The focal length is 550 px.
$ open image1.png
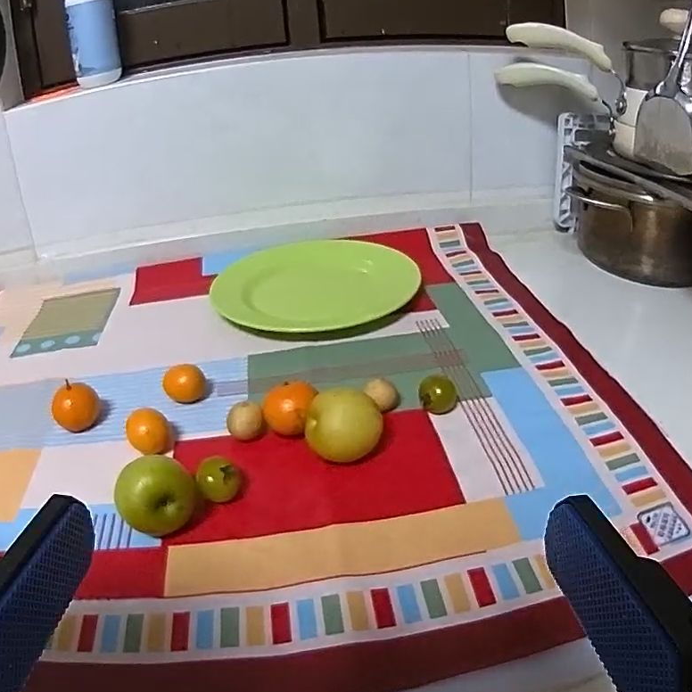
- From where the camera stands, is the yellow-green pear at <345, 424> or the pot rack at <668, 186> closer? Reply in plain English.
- In the comparison between the yellow-green pear at <345, 424> and the pot rack at <668, 186>, the closer to the camera is the yellow-green pear.
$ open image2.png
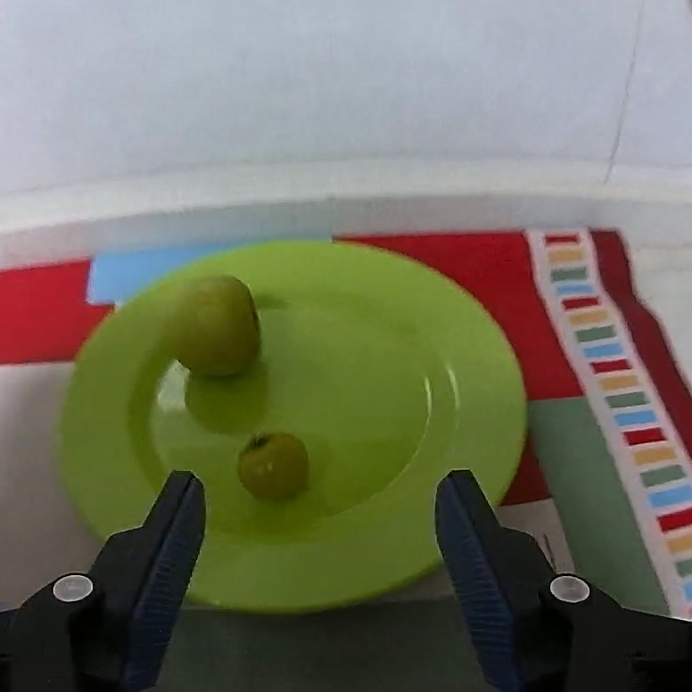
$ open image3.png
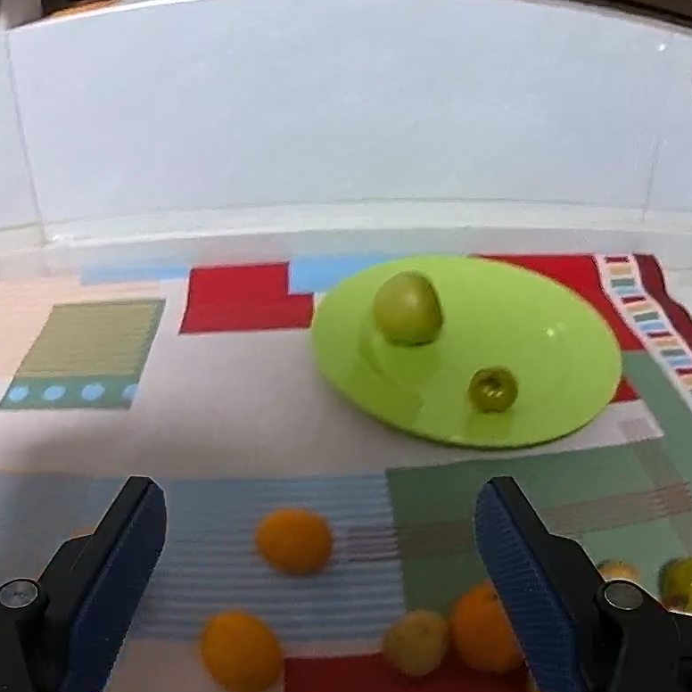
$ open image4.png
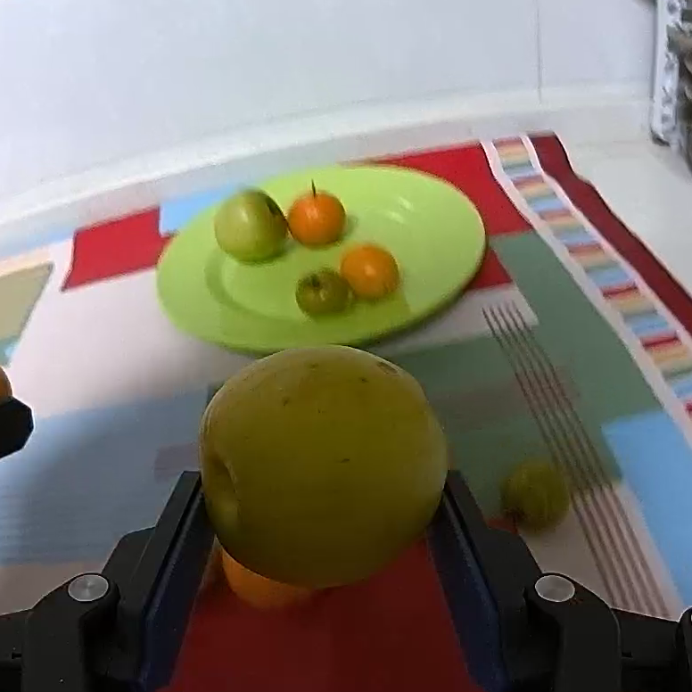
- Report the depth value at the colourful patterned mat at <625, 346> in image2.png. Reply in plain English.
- From the look of it, the colourful patterned mat at <625, 346> in image2.png is 288 millimetres from the camera.
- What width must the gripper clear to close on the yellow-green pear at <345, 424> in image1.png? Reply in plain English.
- Width-wise, the yellow-green pear at <345, 424> in image1.png comes in at 53 millimetres.
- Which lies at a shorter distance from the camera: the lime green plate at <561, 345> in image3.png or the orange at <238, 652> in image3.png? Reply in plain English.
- Out of the lime green plate at <561, 345> in image3.png and the orange at <238, 652> in image3.png, closest to the camera is the orange.
